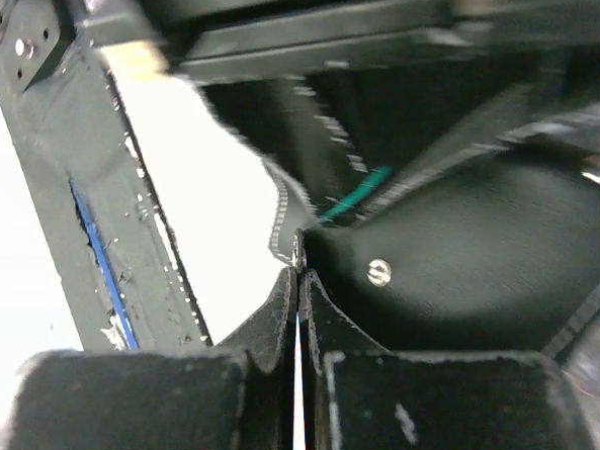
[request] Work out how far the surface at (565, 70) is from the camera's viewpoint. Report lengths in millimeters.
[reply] 65 mm
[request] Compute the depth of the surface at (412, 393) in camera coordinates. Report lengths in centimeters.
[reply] 3.2 cm
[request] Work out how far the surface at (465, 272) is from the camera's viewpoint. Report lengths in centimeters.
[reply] 13.5 cm
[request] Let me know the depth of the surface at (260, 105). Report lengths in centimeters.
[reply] 8.9 cm
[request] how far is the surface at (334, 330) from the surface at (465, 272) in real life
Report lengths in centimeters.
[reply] 6.9 cm
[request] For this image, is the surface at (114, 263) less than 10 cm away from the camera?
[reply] no
